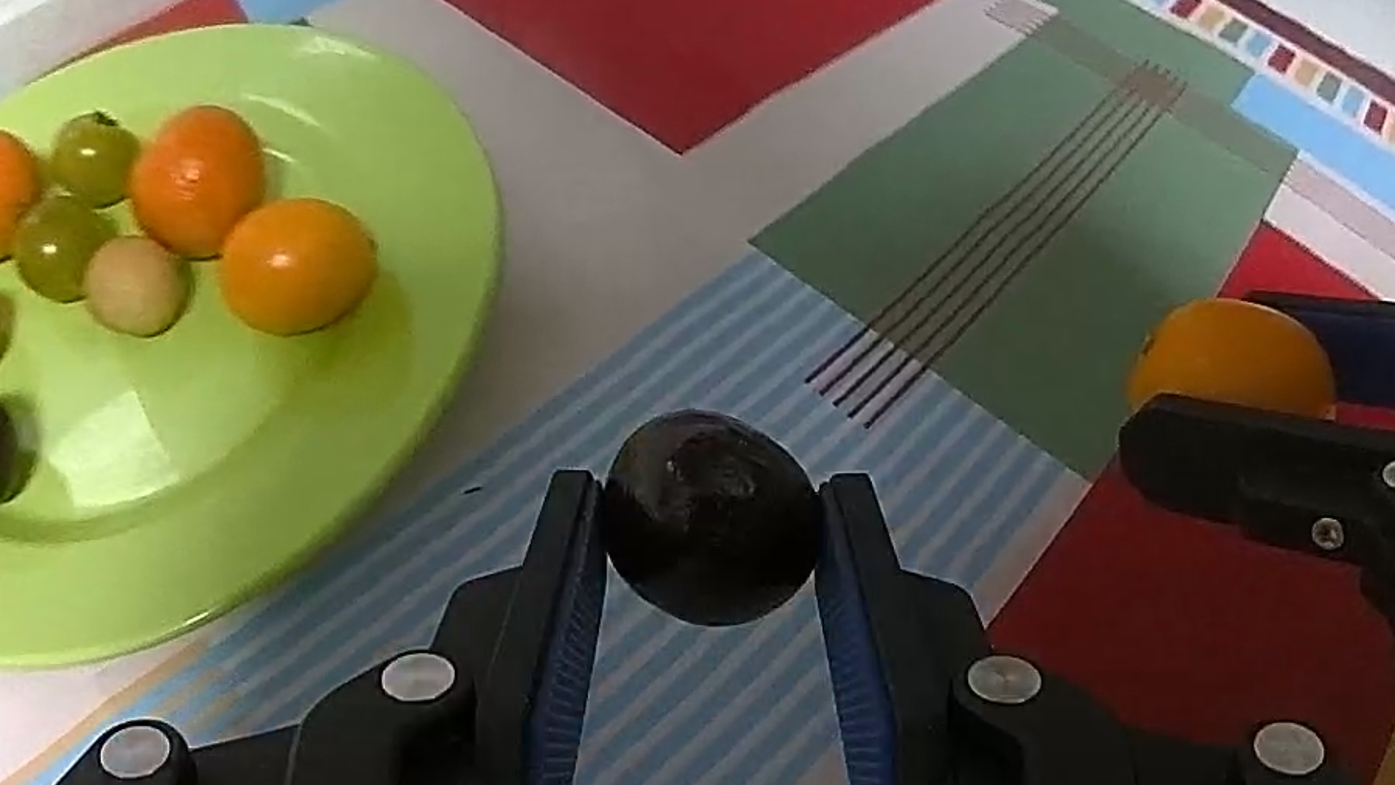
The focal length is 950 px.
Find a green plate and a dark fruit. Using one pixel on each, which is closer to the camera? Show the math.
Green plate: at (207, 455), depth ~ 19.2 cm
Dark fruit: at (706, 511), depth ~ 10.7 cm
Comparison: 10.7 < 19.2
Closer: dark fruit
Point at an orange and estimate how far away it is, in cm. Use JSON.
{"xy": [301, 259], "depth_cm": 20.2}
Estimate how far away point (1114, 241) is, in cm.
26.1
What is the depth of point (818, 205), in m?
0.265
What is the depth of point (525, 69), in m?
0.302
